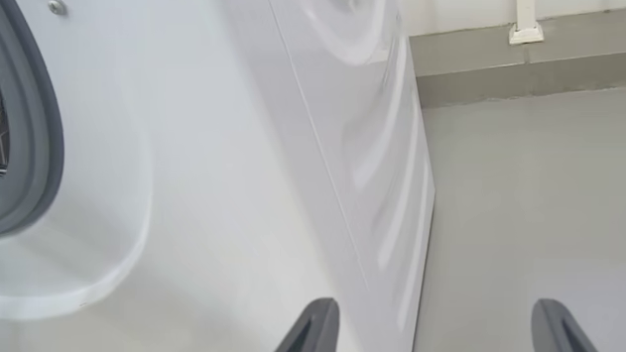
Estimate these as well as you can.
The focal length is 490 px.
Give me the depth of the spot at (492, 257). 24.5 in
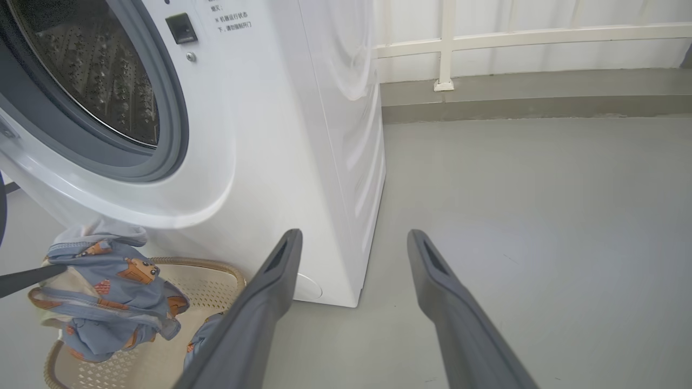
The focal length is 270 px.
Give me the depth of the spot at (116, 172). 14.7 in
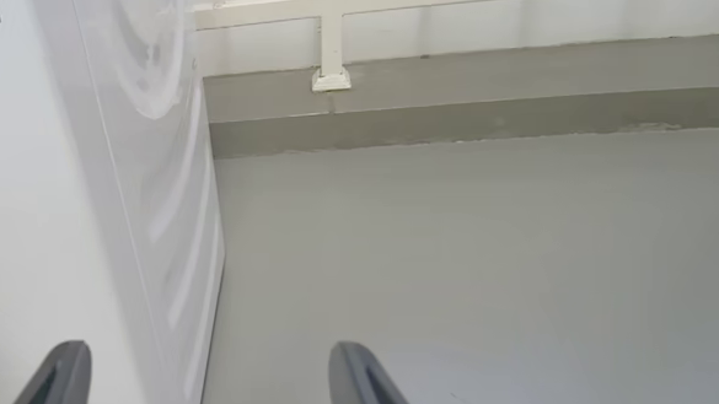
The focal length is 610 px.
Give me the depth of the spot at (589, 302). 30.6 in
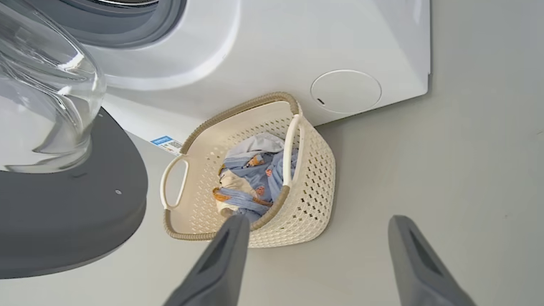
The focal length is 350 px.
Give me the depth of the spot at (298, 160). 18.7 in
